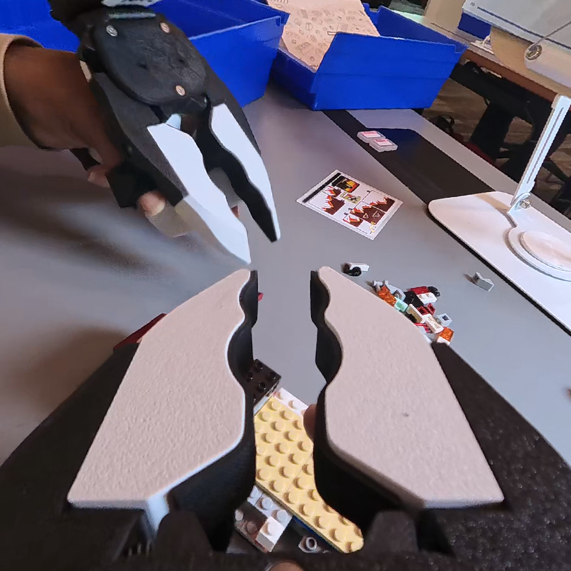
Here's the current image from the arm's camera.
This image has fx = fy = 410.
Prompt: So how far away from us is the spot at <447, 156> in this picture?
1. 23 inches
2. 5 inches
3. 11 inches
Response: 1. 23 inches

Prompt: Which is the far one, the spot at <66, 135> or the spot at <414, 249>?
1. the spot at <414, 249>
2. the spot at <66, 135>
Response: 1. the spot at <414, 249>

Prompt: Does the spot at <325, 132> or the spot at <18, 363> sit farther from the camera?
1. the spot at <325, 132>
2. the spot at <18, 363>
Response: 1. the spot at <325, 132>

